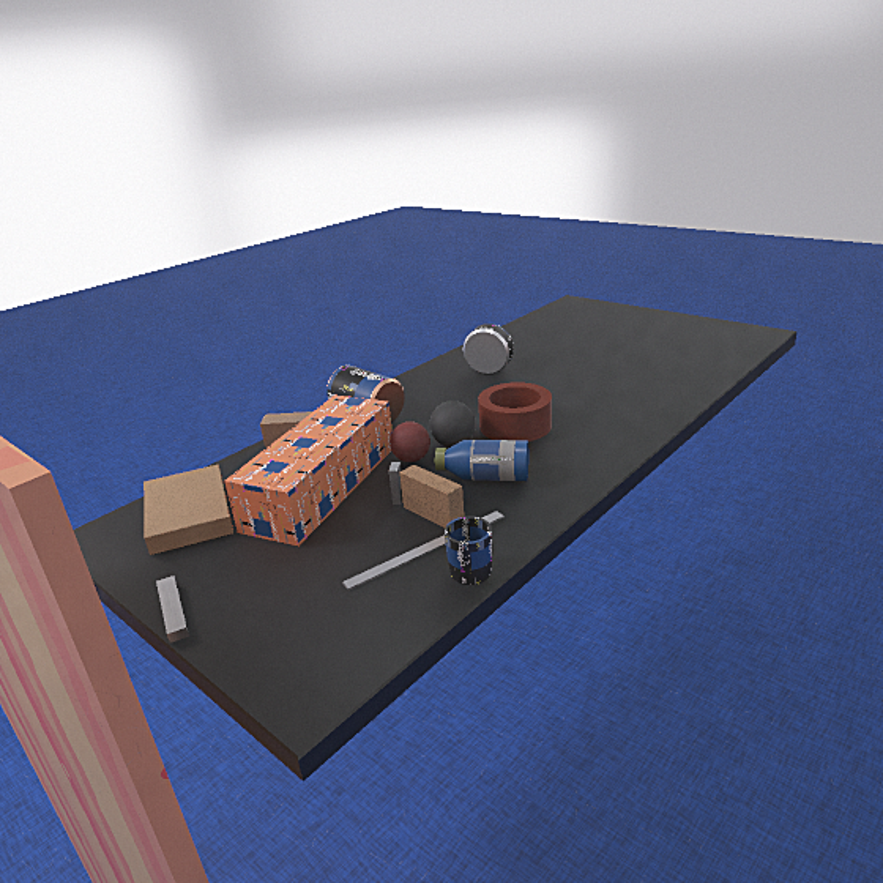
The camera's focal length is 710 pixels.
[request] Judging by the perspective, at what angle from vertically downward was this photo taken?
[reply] 62 deg
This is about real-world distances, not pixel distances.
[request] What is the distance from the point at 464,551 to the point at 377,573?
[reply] 4 in
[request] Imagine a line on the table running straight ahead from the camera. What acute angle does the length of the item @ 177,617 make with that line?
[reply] 24 deg
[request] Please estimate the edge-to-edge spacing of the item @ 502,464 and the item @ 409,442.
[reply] 1 in
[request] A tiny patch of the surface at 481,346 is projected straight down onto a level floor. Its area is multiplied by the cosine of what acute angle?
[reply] 90 deg
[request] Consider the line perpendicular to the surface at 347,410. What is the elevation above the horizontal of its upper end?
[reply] 90 deg
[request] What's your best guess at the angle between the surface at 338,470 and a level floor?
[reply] 90 deg
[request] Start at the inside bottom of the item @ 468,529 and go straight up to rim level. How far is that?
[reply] 2 in
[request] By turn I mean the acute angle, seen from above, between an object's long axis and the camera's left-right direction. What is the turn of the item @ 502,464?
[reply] 10 deg
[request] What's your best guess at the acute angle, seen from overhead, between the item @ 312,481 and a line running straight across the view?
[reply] 66 deg
